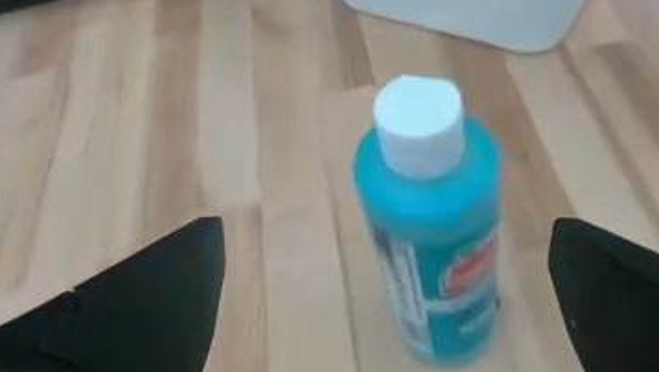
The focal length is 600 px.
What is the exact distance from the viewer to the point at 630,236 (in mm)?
315

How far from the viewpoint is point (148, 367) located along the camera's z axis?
0.07 metres

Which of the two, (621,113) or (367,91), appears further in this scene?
(367,91)

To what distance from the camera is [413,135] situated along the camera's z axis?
0.17 metres

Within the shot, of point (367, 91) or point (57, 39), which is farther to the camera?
point (57, 39)

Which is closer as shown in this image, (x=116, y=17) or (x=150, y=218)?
(x=150, y=218)

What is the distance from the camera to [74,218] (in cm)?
40.6

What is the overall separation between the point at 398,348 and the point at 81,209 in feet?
0.77

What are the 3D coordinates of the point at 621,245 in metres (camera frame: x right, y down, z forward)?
(0.046, 0.009, 0.093)

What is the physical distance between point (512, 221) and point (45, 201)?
313mm

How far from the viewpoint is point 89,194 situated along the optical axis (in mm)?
416

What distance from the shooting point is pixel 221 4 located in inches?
20.37

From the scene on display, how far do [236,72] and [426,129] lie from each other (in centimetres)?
31.0

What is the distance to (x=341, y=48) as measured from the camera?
45.0cm

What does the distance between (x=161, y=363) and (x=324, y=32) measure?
41.3 centimetres

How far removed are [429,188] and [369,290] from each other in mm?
153

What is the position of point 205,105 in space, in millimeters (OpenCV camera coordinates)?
(-92, -60, 445)

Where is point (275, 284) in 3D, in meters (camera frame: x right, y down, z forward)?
(-0.030, 0.055, 0.344)

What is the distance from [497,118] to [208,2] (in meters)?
0.29

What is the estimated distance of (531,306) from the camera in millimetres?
306

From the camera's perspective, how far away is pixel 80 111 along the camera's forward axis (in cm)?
47.1

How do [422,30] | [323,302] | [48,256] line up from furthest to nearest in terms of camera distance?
[422,30] > [48,256] > [323,302]

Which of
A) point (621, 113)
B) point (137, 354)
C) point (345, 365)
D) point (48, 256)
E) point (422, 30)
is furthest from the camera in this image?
point (422, 30)
